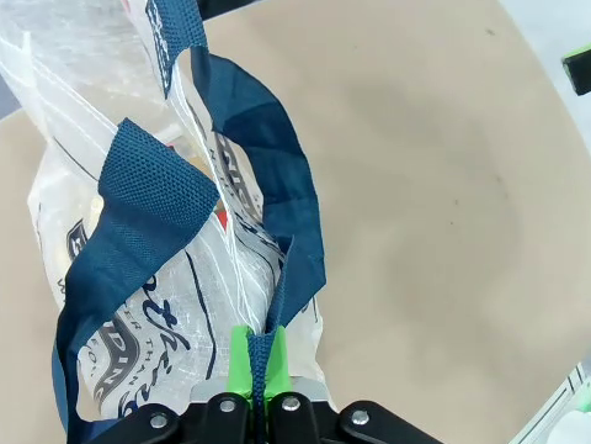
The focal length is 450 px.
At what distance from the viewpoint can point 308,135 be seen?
1.528 ft

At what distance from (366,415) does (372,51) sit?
49.7 centimetres

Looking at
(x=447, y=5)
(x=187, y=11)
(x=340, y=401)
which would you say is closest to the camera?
(x=187, y=11)

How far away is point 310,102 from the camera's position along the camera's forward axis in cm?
47.7

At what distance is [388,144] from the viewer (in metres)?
0.500

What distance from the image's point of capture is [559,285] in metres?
0.557

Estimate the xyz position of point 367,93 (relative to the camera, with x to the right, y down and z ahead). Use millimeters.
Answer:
(85, -151, 506)

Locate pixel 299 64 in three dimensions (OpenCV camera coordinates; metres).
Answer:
(0.007, -0.177, 0.484)

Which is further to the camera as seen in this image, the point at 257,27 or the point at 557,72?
the point at 557,72

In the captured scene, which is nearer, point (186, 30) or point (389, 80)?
point (186, 30)

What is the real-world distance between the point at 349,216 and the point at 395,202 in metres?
0.062

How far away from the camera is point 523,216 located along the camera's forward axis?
1.815ft

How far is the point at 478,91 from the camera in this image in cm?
57.2

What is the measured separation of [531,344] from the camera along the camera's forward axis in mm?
520

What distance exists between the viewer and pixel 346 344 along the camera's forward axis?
43.4 cm

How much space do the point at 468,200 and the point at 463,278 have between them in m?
0.096

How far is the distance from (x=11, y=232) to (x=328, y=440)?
1.211 ft
